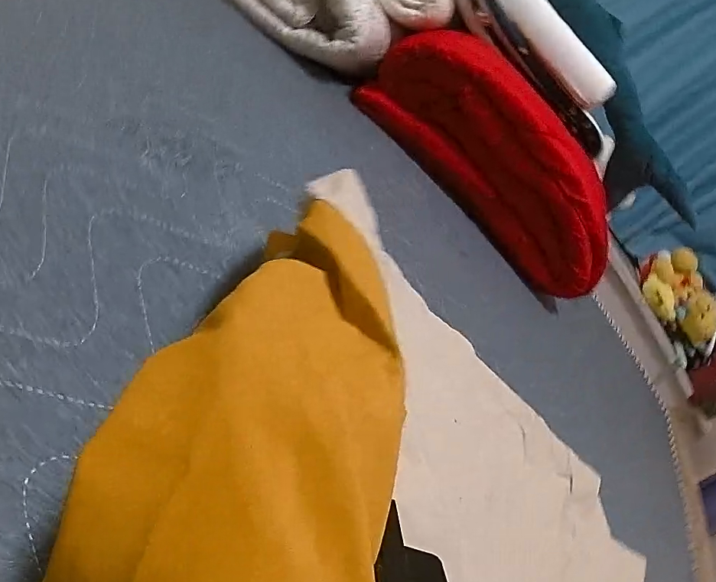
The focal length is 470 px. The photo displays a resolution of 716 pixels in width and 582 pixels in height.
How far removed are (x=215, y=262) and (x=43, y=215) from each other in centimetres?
13.4

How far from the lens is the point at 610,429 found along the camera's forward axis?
2.677ft

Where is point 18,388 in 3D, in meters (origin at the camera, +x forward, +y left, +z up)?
(0.185, 0.166, -0.039)

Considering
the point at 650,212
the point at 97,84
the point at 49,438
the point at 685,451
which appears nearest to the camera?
the point at 49,438

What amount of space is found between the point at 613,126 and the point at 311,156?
2.344ft

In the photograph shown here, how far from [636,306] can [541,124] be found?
0.88 meters

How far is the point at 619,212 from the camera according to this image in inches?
71.13

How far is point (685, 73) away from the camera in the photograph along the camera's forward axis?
1468 millimetres

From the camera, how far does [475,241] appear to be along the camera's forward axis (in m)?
0.82

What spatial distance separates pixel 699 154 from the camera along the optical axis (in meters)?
1.59

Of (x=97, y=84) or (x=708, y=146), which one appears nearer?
(x=97, y=84)

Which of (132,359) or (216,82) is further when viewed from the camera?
(216,82)

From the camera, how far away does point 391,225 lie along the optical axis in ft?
1.99

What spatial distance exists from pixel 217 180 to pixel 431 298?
0.28 metres

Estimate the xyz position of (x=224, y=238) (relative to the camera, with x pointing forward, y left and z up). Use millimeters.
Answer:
(367, 105, 44)

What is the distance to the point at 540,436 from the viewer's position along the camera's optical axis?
488 mm

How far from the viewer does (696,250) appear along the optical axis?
69.37 inches

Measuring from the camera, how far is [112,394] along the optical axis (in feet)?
0.73

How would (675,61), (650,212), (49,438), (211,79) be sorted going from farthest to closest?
(650,212), (675,61), (211,79), (49,438)

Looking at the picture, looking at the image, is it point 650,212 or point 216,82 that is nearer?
point 216,82

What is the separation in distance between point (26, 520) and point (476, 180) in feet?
2.64

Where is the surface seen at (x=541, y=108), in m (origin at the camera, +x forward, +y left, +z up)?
(0.768, -0.326, 0.342)

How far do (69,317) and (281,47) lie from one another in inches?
28.36
